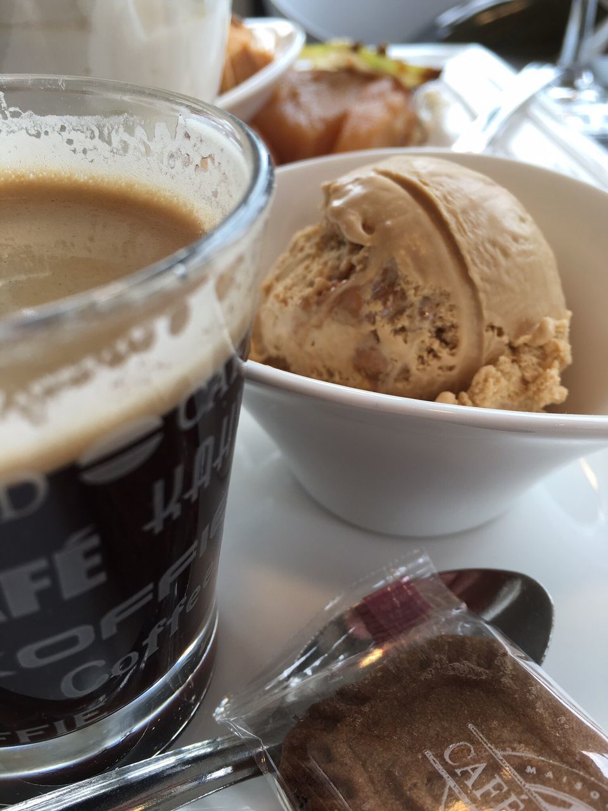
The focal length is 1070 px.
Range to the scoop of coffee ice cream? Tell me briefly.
Roughly 194 mm.

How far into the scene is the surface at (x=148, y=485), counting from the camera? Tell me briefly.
Around 150 mm.

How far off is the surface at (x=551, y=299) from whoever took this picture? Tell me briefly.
About 201 mm from the camera.

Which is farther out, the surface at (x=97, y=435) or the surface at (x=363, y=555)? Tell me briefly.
The surface at (x=363, y=555) is further away.

